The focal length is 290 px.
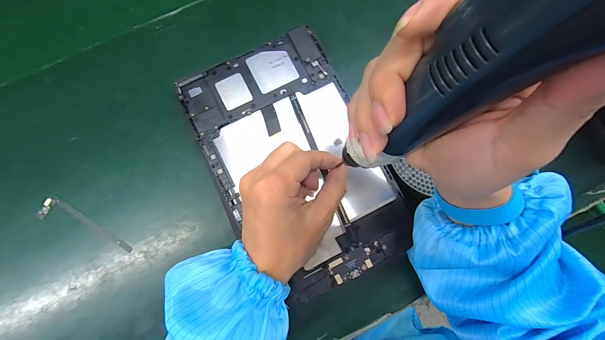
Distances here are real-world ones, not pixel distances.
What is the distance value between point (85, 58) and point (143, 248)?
212 mm

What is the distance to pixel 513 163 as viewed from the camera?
0.12m

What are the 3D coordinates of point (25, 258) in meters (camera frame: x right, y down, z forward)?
(-0.271, 0.087, 0.281)

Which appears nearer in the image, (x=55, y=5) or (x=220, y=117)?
(x=220, y=117)

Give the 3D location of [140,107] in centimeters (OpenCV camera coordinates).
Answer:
(-17.0, -6.6, 30.2)

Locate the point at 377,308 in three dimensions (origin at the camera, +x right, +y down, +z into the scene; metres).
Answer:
(0.074, 0.137, 0.284)

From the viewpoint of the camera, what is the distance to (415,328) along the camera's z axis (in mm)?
436

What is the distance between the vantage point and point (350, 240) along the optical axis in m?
0.27

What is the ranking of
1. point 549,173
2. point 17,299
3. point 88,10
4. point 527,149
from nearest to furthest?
point 527,149, point 549,173, point 17,299, point 88,10

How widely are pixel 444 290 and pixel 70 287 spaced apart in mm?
353

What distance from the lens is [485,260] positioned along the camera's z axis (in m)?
0.19

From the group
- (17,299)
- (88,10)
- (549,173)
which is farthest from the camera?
(88,10)

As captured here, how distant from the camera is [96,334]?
27.5 centimetres

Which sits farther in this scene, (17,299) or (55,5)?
(55,5)

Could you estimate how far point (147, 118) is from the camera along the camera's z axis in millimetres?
302

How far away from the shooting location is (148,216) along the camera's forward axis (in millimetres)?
290

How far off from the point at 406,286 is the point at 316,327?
98mm

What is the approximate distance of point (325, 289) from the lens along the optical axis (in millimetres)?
264

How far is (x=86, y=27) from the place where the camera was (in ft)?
1.03

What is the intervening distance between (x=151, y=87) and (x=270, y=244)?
21.9 cm

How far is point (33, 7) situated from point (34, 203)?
220 mm

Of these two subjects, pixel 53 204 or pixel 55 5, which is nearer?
pixel 53 204

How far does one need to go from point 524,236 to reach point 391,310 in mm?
155
